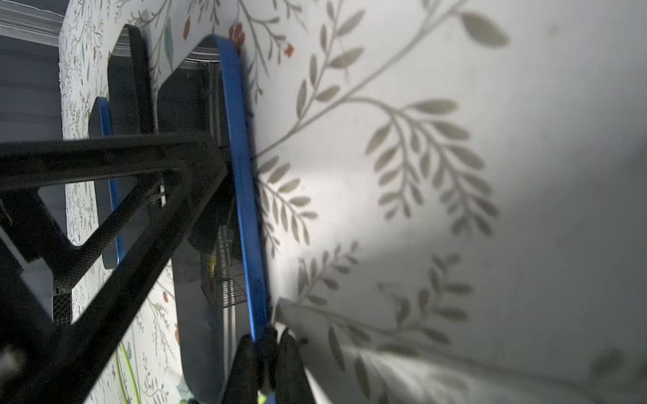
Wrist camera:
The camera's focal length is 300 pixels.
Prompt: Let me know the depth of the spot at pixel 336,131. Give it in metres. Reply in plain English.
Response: Maybe 0.082 meters.

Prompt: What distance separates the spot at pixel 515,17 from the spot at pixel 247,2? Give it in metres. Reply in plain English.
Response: Straight line: 0.085 meters.

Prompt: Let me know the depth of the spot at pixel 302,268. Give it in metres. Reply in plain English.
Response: The spot at pixel 302,268 sits about 0.094 meters away.

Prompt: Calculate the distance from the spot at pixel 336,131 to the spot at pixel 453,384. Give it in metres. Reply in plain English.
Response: About 0.059 meters apart.

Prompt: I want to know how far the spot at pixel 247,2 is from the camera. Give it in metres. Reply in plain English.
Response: The camera is 0.102 meters from the spot at pixel 247,2.

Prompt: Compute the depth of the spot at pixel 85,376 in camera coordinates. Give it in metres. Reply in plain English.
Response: Its depth is about 0.059 meters.

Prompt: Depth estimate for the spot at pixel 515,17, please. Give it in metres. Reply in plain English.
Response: Roughly 0.056 meters.

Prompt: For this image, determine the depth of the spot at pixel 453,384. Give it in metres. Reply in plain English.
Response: Approximately 0.069 meters.

